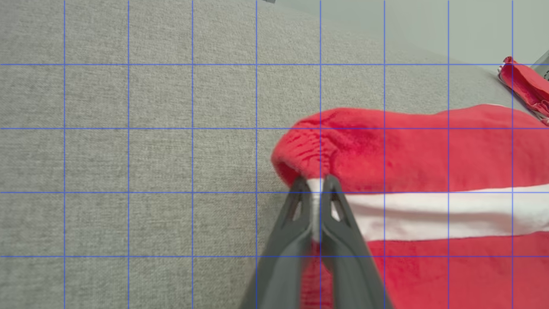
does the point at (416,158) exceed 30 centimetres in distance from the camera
no

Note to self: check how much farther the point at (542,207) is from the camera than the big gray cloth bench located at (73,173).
about 2.4 centimetres

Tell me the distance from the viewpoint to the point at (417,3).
about 67.3 centimetres

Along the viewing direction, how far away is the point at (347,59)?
about 27.5 centimetres

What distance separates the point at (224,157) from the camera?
about 15.7 centimetres

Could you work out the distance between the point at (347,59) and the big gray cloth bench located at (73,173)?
about 23.5 centimetres

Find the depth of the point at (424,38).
about 75.7 centimetres

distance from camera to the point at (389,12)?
about 68.2 centimetres

